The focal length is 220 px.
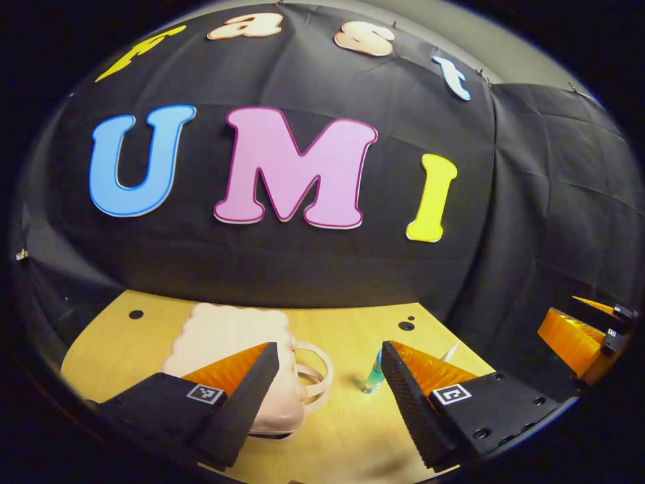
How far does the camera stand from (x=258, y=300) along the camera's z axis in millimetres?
585

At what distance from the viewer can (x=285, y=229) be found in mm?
507

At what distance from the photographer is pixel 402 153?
49.0cm

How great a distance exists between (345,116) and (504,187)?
678 mm

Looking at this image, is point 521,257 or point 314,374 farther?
point 521,257

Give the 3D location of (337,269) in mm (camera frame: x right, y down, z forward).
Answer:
(41, 84, 591)

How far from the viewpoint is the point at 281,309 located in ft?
2.024

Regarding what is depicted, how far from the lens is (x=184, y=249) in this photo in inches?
18.66

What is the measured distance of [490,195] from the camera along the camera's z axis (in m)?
0.623

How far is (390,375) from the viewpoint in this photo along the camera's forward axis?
0.107 m

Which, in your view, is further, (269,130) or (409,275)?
(409,275)

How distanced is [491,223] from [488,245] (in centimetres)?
10.1

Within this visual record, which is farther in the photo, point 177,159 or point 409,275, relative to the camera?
point 409,275

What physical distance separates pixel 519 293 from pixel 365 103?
894 millimetres

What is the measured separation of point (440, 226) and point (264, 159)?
542 mm

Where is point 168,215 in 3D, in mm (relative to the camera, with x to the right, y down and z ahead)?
(-368, -73, 421)

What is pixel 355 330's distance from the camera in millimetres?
579

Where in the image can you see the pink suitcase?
(228,327)
